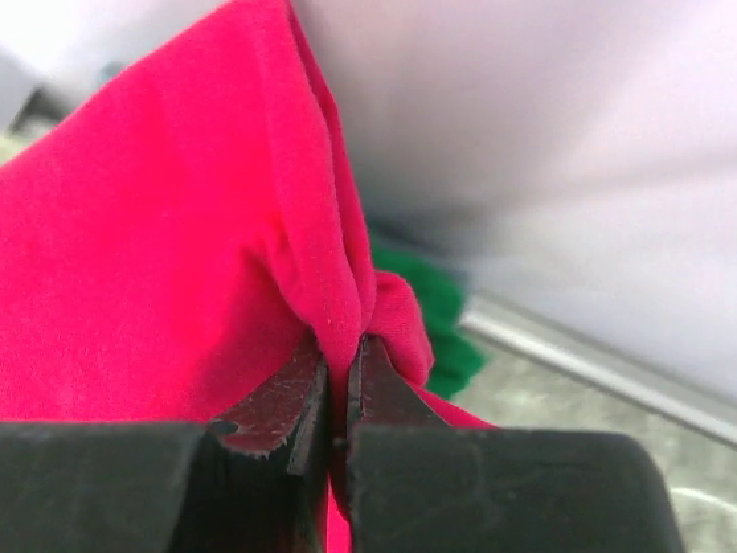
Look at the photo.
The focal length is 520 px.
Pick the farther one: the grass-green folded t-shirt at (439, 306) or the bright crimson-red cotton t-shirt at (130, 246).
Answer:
The grass-green folded t-shirt.
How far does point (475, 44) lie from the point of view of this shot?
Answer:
12.6cm.
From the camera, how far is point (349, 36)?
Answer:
14.4cm.
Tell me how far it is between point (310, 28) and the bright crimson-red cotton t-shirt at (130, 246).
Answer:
8.8cm.
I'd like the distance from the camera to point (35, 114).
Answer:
30.6cm.
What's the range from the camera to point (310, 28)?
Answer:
14.9cm.
